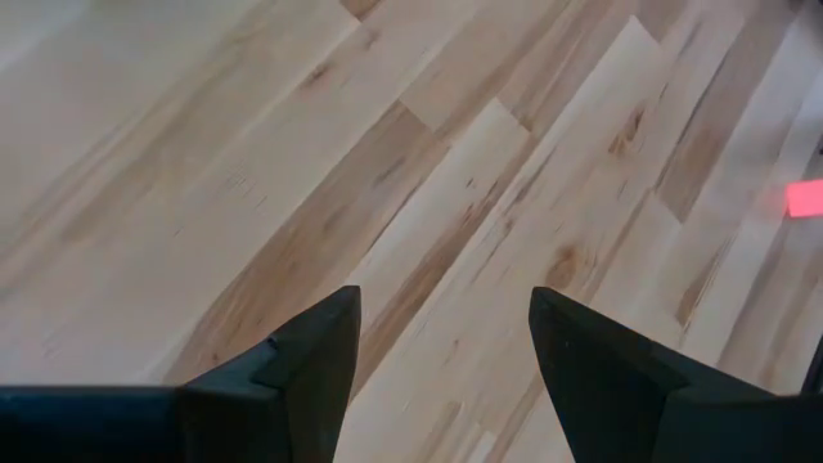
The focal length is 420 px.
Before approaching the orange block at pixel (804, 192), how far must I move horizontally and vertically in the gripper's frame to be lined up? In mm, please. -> 338 to the right, 34 down
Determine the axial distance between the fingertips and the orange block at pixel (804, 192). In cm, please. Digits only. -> 26.5
